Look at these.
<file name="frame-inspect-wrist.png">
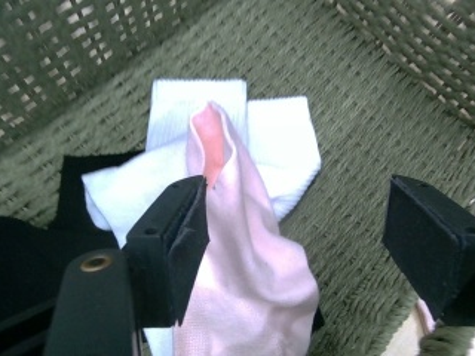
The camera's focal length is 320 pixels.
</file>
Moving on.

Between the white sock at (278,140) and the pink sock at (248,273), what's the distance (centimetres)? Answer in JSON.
{"result_cm": 11.2}
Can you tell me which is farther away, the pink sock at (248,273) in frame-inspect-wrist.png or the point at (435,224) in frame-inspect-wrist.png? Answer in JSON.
{"result": "pink sock at (248,273) in frame-inspect-wrist.png"}
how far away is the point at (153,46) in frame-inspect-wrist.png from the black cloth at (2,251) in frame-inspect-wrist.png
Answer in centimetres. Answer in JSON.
{"result_cm": 17.5}
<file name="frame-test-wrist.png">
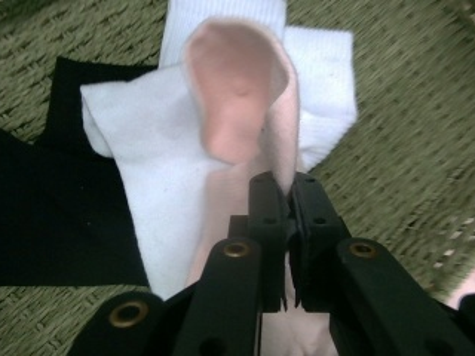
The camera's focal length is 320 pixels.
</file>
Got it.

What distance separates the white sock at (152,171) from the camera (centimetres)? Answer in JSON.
{"result_cm": 16.3}
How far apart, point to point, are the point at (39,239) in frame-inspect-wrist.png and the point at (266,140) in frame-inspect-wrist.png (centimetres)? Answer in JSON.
{"result_cm": 15.4}
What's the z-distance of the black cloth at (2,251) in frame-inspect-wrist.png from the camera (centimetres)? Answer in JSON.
{"result_cm": 19.5}
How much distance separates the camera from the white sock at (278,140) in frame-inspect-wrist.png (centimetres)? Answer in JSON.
{"result_cm": 23.7}
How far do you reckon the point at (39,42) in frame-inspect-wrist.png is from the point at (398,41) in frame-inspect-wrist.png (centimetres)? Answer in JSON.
{"result_cm": 26.1}
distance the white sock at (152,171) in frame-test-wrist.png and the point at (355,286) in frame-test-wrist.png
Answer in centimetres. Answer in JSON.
{"result_cm": 12.3}
